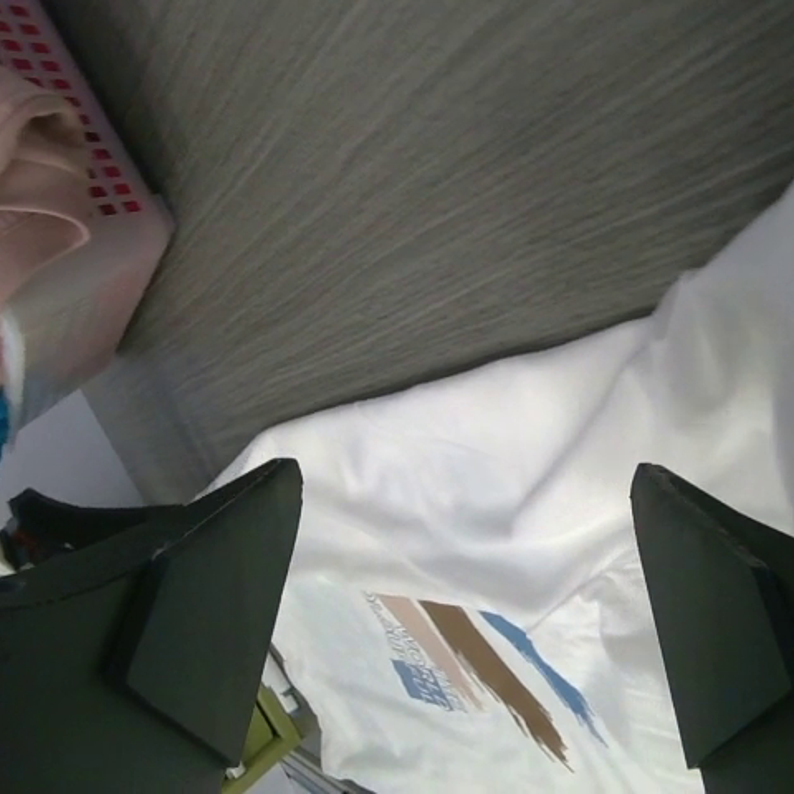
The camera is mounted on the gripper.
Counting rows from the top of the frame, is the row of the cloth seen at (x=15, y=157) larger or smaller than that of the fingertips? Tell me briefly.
The row number is smaller for the cloth seen at (x=15, y=157).

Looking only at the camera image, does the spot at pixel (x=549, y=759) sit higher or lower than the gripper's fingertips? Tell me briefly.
In the camera image, the spot at pixel (x=549, y=759) appears lower than the gripper's fingertips.

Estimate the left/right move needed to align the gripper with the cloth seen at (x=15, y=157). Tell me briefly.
Maybe 187 mm left.

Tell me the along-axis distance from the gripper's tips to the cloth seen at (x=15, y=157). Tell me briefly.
162 mm ahead.

